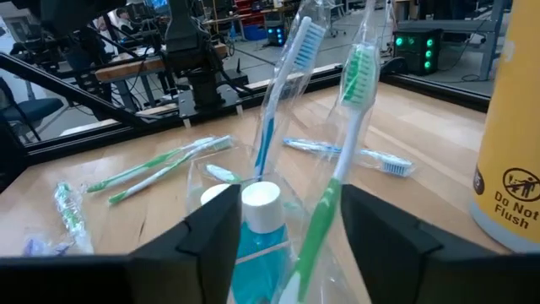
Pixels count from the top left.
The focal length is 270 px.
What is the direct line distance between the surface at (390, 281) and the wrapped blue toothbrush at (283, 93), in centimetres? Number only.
13.2
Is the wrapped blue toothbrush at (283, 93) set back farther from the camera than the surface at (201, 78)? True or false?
False
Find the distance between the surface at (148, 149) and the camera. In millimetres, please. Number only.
473
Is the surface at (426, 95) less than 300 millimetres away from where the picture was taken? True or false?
False
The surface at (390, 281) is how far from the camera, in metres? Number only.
0.073
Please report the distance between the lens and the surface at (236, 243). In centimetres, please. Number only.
9.2
